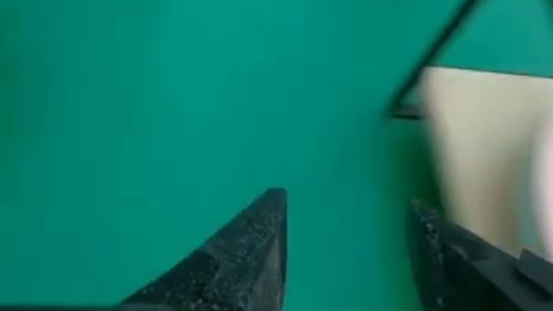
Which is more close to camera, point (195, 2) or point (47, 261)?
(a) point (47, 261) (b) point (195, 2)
a
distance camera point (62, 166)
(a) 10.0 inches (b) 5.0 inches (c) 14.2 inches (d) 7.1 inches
a
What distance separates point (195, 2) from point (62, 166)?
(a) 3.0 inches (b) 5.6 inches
b
